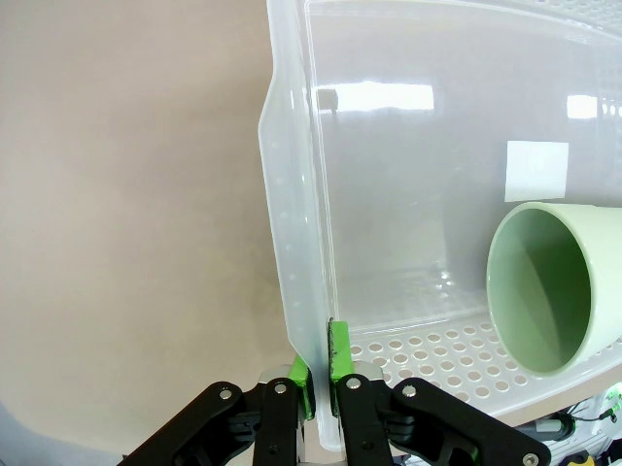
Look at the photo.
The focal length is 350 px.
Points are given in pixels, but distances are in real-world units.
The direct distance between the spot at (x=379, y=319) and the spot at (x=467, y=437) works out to 15 cm.
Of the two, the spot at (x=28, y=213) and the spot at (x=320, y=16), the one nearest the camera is the spot at (x=320, y=16).
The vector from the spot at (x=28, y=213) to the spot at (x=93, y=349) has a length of 12 cm.
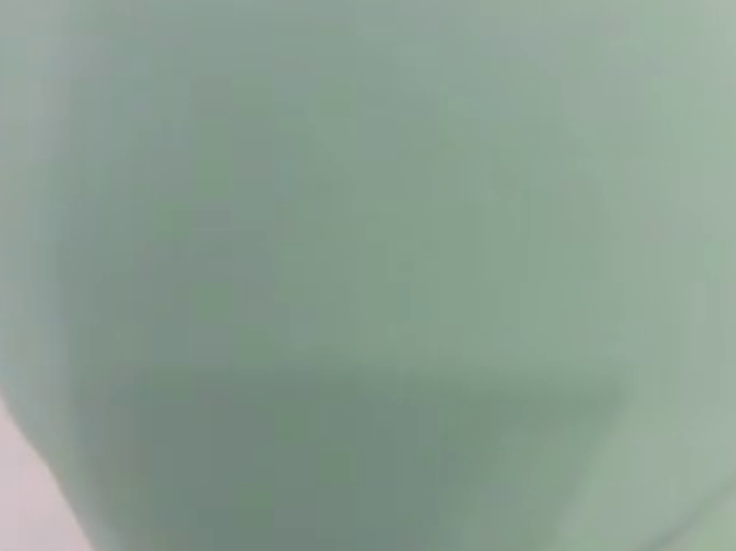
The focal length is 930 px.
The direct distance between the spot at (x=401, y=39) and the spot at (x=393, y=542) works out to 3 cm.
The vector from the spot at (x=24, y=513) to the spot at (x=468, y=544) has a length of 21 cm.
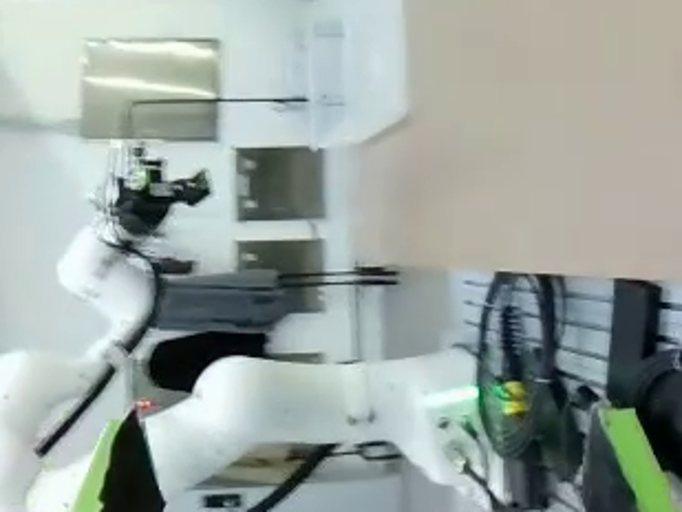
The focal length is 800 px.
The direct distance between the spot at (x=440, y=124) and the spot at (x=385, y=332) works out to 351 cm.
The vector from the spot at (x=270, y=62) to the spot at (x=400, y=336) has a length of 161 cm.
